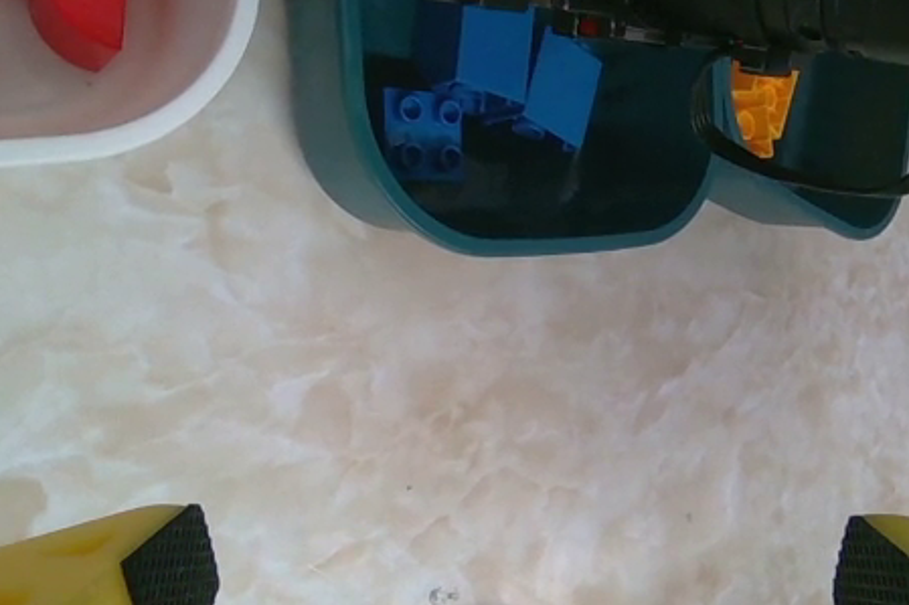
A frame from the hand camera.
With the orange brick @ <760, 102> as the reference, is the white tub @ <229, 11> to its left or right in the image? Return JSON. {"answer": "left"}
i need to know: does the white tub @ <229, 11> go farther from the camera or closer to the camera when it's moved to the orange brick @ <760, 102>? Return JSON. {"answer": "farther"}
